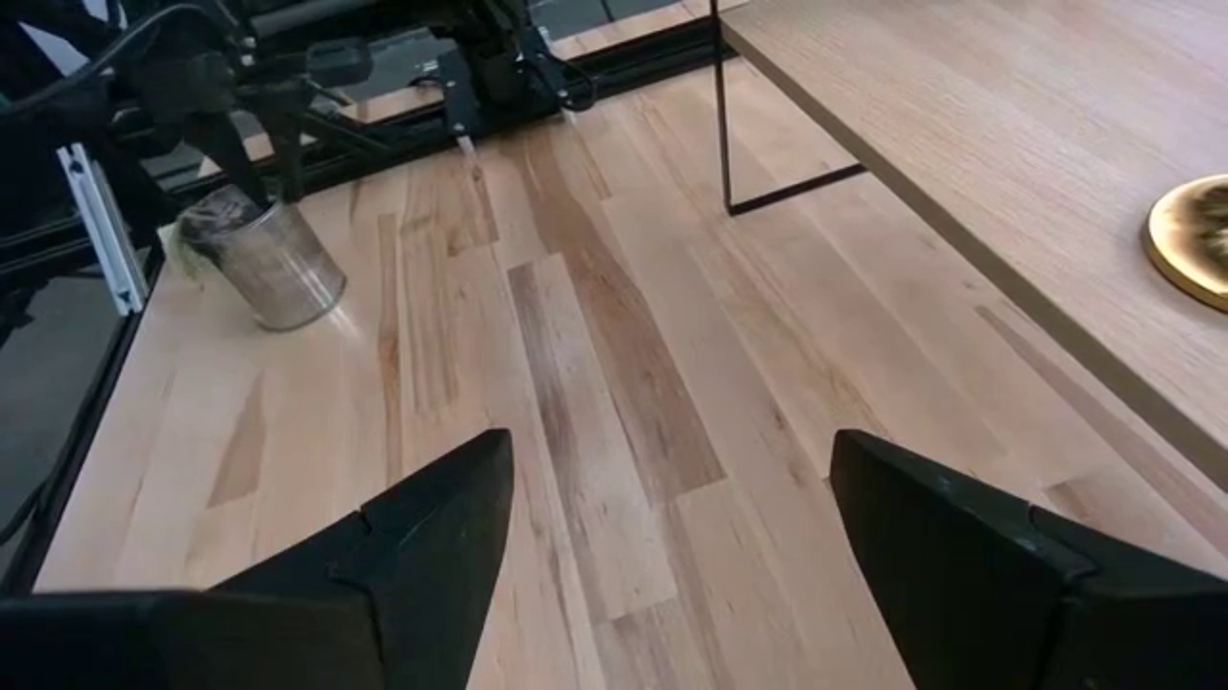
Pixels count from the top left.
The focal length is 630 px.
The breadth of the jar is about 2.8 inches.
In camera coordinates, the jar has a depth of 18.7 inches.
